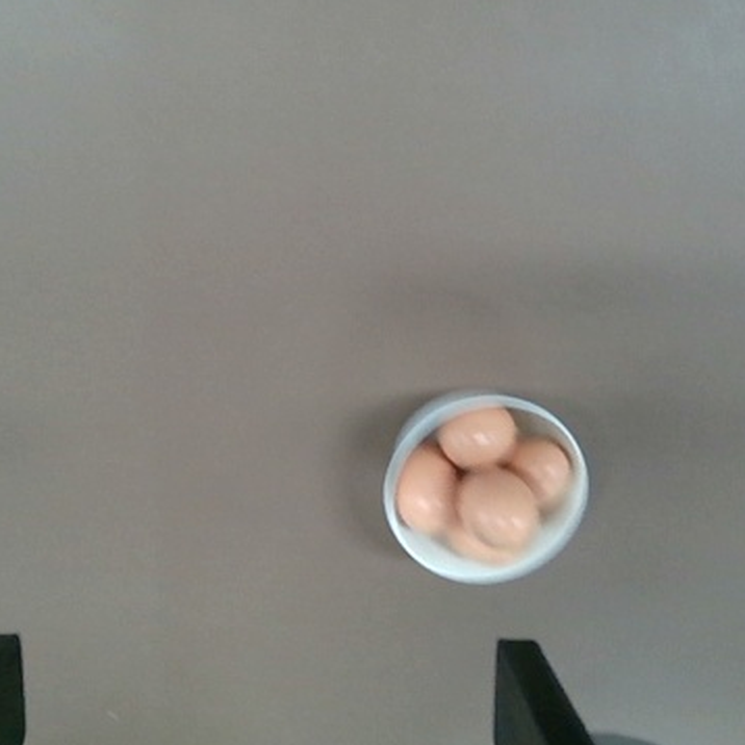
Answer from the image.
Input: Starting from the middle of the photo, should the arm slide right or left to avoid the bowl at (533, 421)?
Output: left
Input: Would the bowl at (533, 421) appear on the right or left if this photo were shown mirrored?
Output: left
